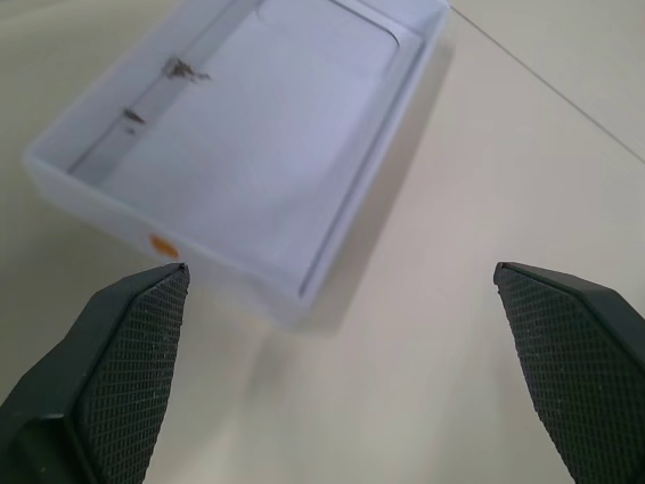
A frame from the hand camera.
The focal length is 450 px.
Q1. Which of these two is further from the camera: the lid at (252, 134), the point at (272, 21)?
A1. Farther: the point at (272, 21)

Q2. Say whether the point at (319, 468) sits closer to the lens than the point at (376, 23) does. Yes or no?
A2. yes

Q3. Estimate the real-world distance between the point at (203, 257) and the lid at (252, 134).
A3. Best guess: 6.8 centimeters.

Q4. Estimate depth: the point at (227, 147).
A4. Roughly 18.0 centimeters.

